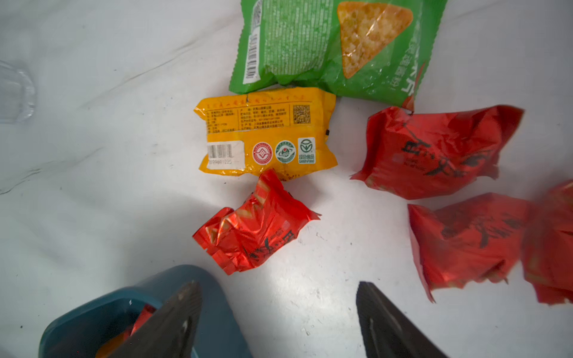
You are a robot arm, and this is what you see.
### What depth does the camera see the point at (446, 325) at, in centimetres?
roughly 14.8cm

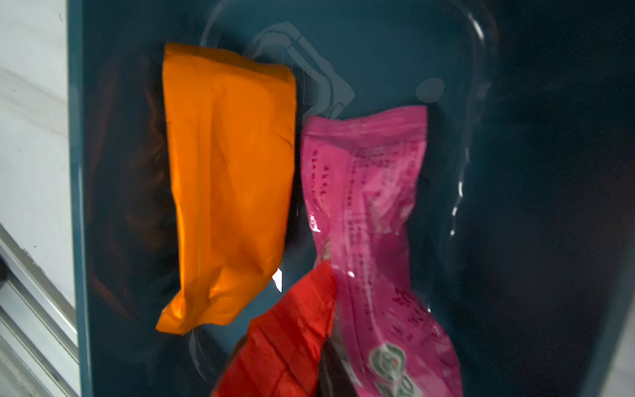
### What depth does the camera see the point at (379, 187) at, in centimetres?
roughly 9.8cm

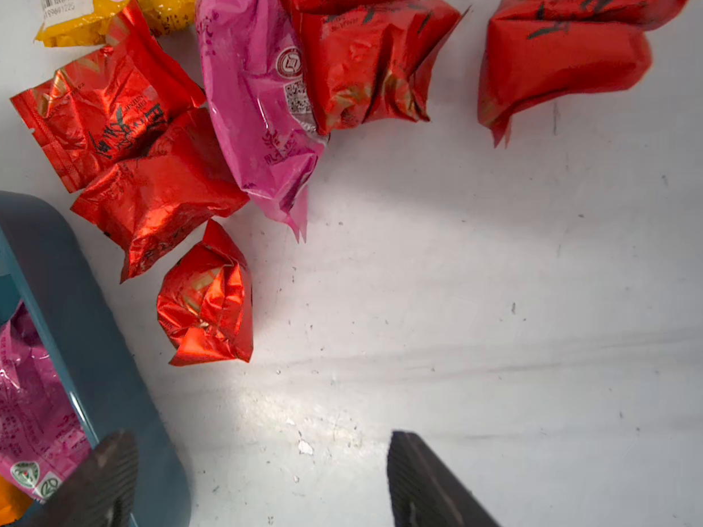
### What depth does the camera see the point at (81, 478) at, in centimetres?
roughly 6.8cm

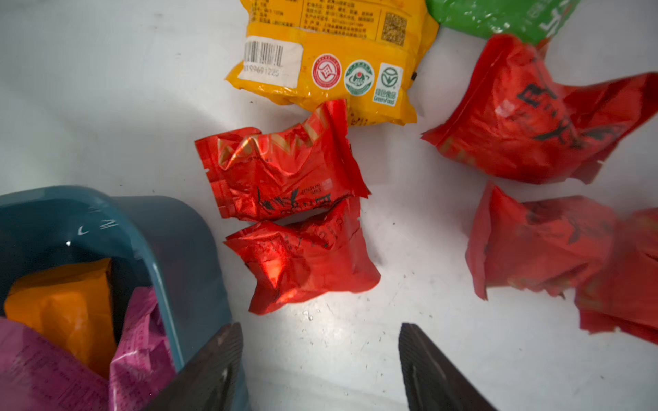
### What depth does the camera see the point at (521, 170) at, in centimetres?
roughly 10.7cm

